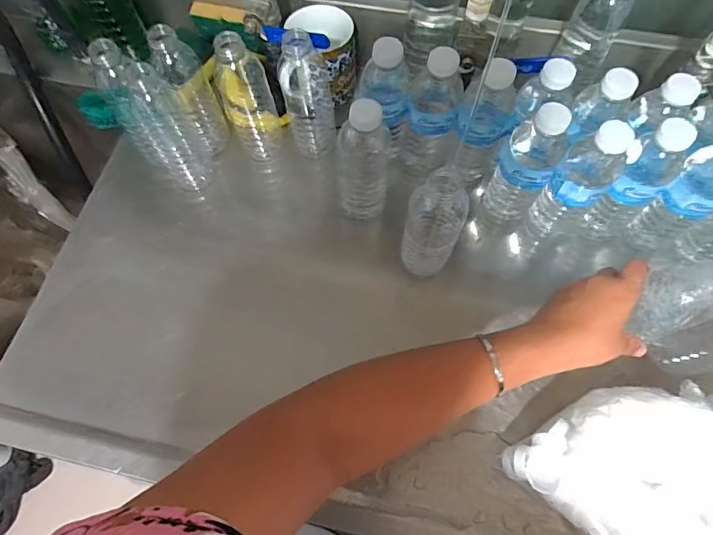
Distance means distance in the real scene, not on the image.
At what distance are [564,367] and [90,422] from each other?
473mm

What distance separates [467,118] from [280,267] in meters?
0.279

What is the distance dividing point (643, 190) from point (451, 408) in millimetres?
319

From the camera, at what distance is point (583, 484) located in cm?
39.9

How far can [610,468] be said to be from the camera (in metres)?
0.399

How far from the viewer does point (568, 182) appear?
46.3cm

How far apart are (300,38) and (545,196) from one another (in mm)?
336

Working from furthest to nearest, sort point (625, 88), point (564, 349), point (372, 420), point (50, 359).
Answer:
point (50, 359) > point (625, 88) > point (564, 349) > point (372, 420)

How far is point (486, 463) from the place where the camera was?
0.464 metres

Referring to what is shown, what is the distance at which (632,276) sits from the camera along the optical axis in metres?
0.397

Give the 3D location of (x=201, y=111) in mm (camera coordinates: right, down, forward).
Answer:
(-206, -207, 589)

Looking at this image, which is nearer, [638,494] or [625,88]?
[638,494]

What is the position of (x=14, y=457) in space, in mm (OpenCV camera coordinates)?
(-957, 529, 1244)

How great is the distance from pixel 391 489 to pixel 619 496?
0.206m

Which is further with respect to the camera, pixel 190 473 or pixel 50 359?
pixel 50 359

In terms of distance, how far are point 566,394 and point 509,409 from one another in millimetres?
67

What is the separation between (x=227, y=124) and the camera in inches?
24.32

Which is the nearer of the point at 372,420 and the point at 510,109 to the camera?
the point at 372,420

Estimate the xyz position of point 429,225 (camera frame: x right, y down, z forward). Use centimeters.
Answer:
(7.7, -4.5, 47.3)

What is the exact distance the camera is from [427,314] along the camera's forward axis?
0.602 metres

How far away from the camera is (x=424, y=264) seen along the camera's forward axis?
1.711 feet

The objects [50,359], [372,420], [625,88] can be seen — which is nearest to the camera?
[372,420]

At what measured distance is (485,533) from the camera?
1.430 feet
